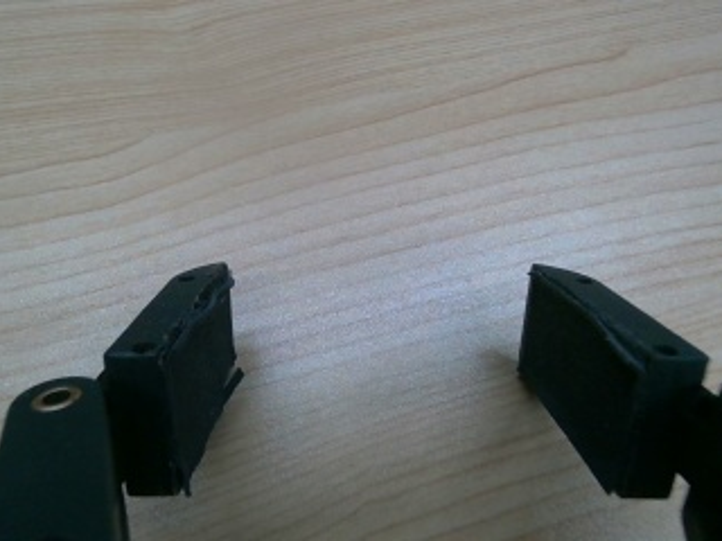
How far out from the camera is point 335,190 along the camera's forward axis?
5.21 inches

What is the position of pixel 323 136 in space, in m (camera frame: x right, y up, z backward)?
(-0.011, 0.039, -0.142)

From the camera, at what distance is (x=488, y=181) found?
0.137 meters

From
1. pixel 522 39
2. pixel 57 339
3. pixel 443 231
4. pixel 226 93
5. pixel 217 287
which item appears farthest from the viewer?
pixel 522 39

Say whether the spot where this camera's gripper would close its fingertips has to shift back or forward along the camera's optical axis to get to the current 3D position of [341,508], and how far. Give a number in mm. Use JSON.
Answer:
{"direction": "back", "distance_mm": 19}

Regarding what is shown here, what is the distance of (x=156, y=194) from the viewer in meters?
0.128

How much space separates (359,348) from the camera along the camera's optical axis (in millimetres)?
111

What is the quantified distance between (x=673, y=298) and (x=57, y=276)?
0.149 meters

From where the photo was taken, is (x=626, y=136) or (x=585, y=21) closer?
(x=626, y=136)

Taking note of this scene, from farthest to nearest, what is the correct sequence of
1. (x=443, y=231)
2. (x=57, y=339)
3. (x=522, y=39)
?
1. (x=522, y=39)
2. (x=443, y=231)
3. (x=57, y=339)

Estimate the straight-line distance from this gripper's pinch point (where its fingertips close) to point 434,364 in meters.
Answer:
0.020

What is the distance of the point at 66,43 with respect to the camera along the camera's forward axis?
0.514ft

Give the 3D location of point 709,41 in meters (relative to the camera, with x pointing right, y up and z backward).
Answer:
(0.118, 0.078, -0.173)

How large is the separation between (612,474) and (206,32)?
168 mm

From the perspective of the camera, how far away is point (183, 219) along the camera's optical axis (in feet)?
0.409

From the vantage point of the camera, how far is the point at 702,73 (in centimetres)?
16.5

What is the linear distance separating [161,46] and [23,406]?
0.139 meters

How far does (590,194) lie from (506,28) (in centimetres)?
7.3

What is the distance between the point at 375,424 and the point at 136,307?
6.1 centimetres

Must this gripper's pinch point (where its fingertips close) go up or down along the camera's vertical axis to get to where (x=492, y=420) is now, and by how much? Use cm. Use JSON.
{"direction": "down", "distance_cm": 2.4}

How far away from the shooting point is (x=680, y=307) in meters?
0.121

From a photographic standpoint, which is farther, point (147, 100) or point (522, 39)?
point (522, 39)

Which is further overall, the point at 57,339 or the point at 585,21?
the point at 585,21

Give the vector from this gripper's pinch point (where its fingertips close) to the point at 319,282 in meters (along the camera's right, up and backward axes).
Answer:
(-0.012, 0.005, -0.005)

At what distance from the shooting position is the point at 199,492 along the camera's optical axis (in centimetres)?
9.4

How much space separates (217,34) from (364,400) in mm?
132

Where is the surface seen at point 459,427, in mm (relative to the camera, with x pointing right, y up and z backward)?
(20, -33, -104)
